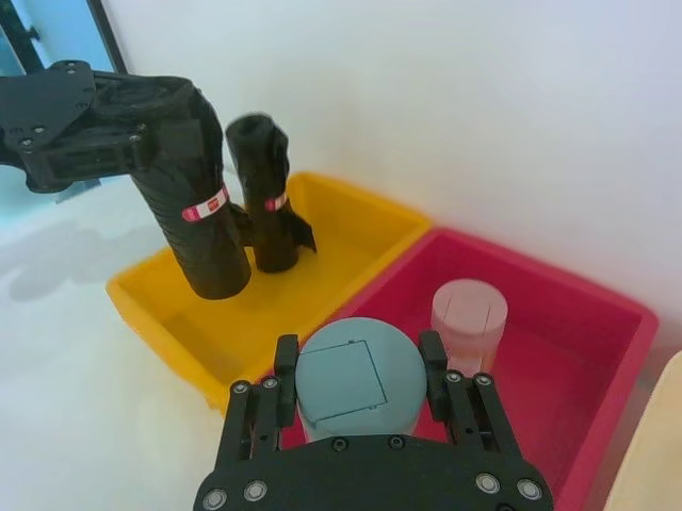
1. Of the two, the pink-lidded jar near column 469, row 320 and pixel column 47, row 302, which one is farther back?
pixel column 47, row 302
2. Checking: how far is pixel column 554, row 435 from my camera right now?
around 0.290 meters
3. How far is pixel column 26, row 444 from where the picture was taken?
around 0.338 meters
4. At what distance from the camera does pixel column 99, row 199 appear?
around 0.592 meters
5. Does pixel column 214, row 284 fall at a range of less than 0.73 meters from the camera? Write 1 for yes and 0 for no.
1
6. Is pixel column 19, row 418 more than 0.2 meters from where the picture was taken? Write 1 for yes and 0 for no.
1
